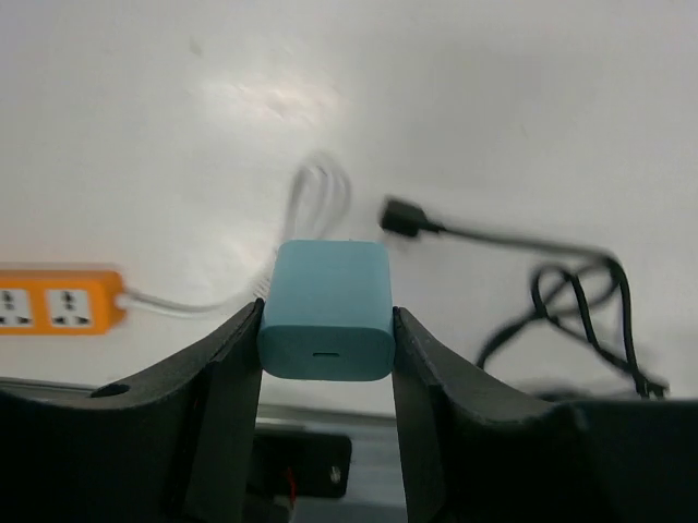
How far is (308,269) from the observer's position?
0.465ft

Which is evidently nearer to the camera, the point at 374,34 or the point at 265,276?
the point at 374,34

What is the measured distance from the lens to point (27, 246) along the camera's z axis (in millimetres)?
371

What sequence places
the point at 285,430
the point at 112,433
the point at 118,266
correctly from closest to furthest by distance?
1. the point at 112,433
2. the point at 118,266
3. the point at 285,430

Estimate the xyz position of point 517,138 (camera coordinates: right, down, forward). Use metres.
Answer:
(0.145, -0.107, 0.362)

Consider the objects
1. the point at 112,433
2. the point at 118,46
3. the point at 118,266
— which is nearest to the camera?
the point at 112,433

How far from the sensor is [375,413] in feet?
1.38

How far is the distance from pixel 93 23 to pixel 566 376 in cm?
51.8

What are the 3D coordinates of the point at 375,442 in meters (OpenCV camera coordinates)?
(0.028, 0.180, 0.428)

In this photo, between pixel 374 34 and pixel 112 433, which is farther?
pixel 374 34

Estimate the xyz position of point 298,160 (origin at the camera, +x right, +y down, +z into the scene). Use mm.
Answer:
(-41, -88, 361)

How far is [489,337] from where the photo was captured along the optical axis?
1.324 feet

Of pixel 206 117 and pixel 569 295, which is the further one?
pixel 569 295

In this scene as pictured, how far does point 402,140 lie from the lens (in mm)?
359

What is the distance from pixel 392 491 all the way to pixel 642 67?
0.46 metres

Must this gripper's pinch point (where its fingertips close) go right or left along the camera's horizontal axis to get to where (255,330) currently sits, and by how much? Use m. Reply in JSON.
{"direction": "left", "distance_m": 0.021}

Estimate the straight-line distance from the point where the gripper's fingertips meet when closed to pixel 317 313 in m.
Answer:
0.02

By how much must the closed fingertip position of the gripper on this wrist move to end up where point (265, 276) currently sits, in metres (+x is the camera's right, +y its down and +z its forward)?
(-0.068, -0.007, 0.235)

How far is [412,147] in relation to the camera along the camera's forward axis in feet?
1.18

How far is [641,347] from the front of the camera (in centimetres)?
41.2

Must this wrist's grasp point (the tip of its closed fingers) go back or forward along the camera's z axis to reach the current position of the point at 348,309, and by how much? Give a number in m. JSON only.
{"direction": "back", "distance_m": 0.022}

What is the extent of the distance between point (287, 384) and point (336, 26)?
317 mm

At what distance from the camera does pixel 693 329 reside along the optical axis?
1.342ft

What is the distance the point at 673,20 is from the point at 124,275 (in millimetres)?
509

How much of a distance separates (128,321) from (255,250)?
138mm

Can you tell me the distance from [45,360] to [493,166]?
44.7cm

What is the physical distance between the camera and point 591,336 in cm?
38.9
